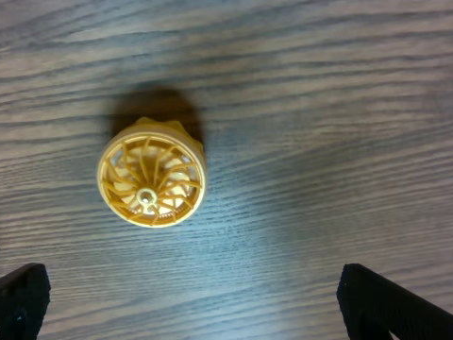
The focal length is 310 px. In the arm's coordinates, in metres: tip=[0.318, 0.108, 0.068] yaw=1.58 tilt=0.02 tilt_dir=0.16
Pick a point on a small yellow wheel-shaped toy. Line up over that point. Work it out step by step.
Small yellow wheel-shaped toy: pixel (152, 163)
Spot straight below the gripper: (188, 194)
Error right in the picture ~ -0.016 m
Error up in the picture ~ 0.015 m
Picture right, in the arm's axes = (cos(yaw), sin(yaw)) = (cos(1.58), sin(1.58)) = (-0.009, 1.000)
Picture up, in the arm's axes = (-sin(yaw), cos(yaw)) = (-1.000, -0.009)
Move = error right * picture right + error up * picture up = -0.016 * (-0.009, 1.000) + 0.015 * (-1.000, -0.009) = (-0.015, -0.016) m
Goal = tip + move = (0.318, 0.108) + (-0.015, -0.016) = (0.303, 0.092) m
Length of the move = sqrt((-0.015)**2 + (-0.016)**2) = 0.022 m
Lined up to begin with (within 0.02 m)? 0.022 >= 0.02, so no
